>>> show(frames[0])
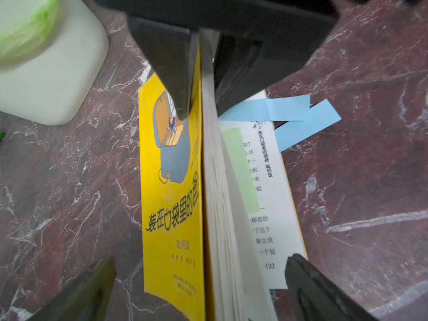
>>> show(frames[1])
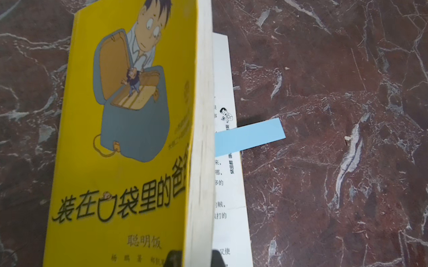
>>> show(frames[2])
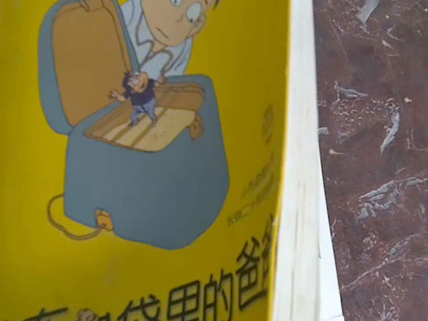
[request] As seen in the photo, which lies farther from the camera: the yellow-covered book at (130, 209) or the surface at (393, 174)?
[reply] surface at (393, 174)
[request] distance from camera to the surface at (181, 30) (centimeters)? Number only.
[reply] 14.3
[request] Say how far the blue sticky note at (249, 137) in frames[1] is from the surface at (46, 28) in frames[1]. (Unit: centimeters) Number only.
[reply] 19.9
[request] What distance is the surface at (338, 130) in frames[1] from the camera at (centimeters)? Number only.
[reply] 27.1
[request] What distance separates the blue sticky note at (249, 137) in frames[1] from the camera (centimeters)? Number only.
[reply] 19.8
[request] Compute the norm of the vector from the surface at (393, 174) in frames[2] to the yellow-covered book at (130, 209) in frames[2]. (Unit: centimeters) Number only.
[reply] 16.1
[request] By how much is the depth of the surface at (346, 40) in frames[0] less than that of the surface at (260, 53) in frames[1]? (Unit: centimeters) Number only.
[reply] 9.4
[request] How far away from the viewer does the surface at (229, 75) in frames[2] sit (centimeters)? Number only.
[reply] 12.0
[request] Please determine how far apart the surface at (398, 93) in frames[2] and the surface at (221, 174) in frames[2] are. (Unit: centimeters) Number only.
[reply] 18.3
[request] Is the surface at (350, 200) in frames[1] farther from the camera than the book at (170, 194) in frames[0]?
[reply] yes
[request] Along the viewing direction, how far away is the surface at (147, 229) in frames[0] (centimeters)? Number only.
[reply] 18.6
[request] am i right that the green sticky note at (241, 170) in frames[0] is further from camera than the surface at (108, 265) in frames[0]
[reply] yes
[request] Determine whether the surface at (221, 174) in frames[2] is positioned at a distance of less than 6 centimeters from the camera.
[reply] no
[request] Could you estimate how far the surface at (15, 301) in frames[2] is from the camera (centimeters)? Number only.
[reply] 13.9
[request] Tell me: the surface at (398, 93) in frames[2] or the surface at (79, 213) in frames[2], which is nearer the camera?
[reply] surface at (79, 213) in frames[2]
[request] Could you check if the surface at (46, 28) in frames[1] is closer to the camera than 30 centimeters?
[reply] yes
